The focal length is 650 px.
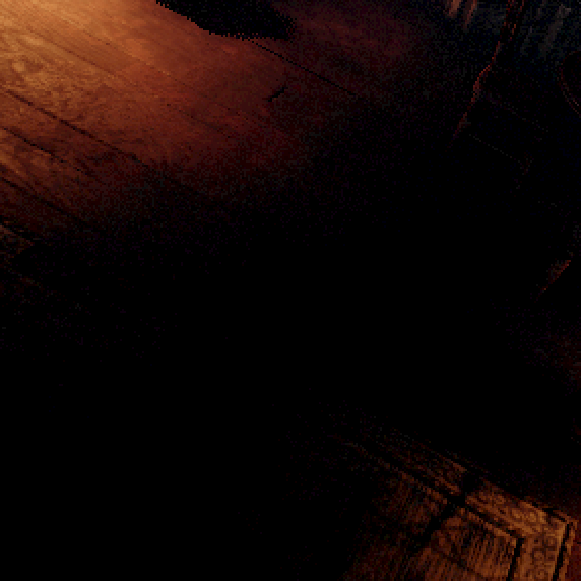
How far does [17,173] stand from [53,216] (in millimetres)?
293

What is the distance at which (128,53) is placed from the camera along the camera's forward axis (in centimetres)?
394

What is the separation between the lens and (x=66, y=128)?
3350 mm

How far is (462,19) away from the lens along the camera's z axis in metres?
5.36

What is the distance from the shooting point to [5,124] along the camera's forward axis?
10.7ft

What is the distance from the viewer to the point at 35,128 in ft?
10.8

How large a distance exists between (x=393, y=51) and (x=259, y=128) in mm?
1715

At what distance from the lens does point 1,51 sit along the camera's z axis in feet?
12.0

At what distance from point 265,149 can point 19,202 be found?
122cm

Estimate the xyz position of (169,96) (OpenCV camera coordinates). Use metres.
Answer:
(-0.59, -1.03, 3.74)

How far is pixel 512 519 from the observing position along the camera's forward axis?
2.25 meters

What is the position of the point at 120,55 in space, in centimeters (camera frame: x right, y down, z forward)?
(-86, -128, 391)

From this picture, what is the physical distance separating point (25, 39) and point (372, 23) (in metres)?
2.50

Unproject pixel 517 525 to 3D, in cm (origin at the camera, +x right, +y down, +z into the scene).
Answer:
(84, 86, 224)

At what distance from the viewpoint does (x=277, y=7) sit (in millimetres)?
4866

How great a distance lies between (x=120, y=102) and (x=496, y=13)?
3.40m

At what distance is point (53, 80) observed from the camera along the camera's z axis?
3601mm
